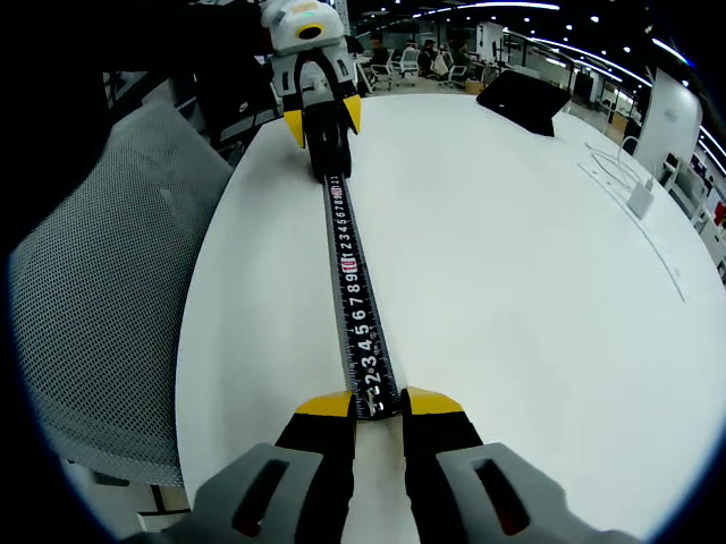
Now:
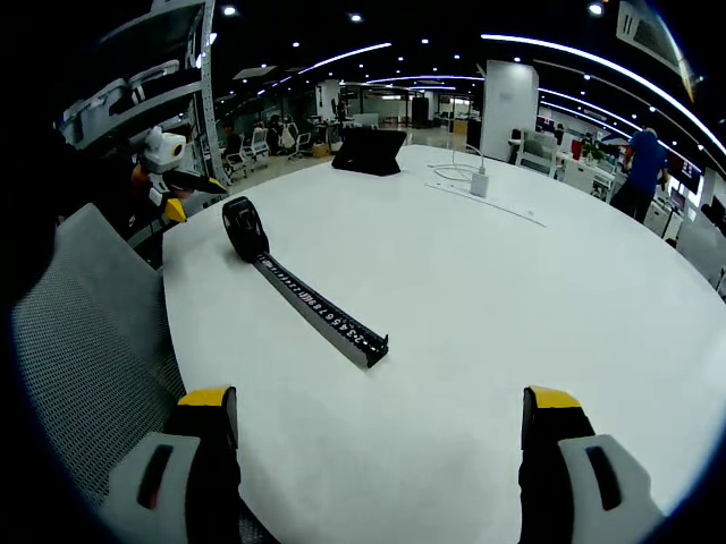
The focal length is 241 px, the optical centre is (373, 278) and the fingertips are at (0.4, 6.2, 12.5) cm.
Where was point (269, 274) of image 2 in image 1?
[328, 208]
